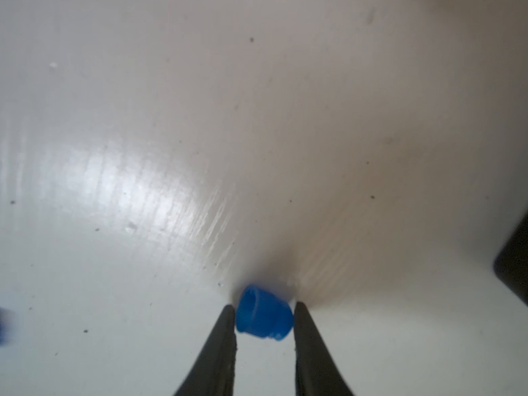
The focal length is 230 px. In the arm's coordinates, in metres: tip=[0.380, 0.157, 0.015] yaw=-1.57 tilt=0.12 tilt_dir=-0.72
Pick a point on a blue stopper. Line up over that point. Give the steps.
Blue stopper: pixel (264, 315)
Where the gripper would land: (260, 318)
Error right in the image: about 0.001 m
Error up in the image: about 0.010 m
Image right, in the arm's axes = (cos(yaw), sin(yaw)) = (cos(-1.57), sin(-1.57)) = (0.001, -1.000)
Image up, in the arm's axes = (-sin(yaw), cos(yaw)) = (1.000, 0.001)
Move = error right * image right + error up * image up = 0.001 * (0.001, -1.000) + 0.010 * (1.000, 0.001) = (0.010, -0.001) m
New position = tip + move = (0.380, 0.157) + (0.010, -0.001) = (0.390, 0.156) m
Length of the move = sqrt(0.010^2 + (-0.001)^2) = 0.010 m
Already lined up (within 0.02 m)? 0.010 < 0.02, so yes
